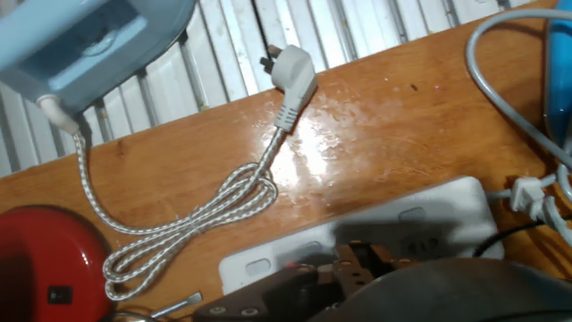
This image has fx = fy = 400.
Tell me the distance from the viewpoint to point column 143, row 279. ~34.9 cm
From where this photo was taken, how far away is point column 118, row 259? ~34.8 cm
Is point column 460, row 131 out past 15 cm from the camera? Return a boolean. true
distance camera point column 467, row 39 ~34.3 cm
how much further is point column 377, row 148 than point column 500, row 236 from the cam ~4.9 cm
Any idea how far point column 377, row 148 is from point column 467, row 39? ~11.9 cm
